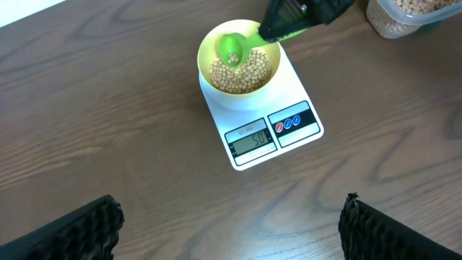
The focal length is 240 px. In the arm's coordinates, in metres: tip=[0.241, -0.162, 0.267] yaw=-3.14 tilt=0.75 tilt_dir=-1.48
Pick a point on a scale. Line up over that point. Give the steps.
Scale: at (286, 91)
Spot straight below the gripper: (246, 203)
Gap right in the picture ≈ 0.066 m
Gap up in the picture ≈ 0.172 m
Picture right, in the arm's axes = (cos(yaw), sin(yaw)) = (cos(-3.14), sin(-3.14)) = (-1.000, -0.002)
Picture up, in the arm's axes = (-sin(yaw), cos(yaw)) = (0.002, -1.000)
Move = gap right * picture right + gap up * picture up = 0.066 * (-1.000, -0.002) + 0.172 * (0.002, -1.000) = (-0.066, -0.172) m
Goal = tip + move = (0.241, -0.162) + (-0.066, -0.172) = (0.175, -0.334) m
Length of the move = sqrt((-0.066)^2 + (-0.172)^2) = 0.184 m
Lined up before moving (within 0.02 m)? 0.184 >= 0.02, so no
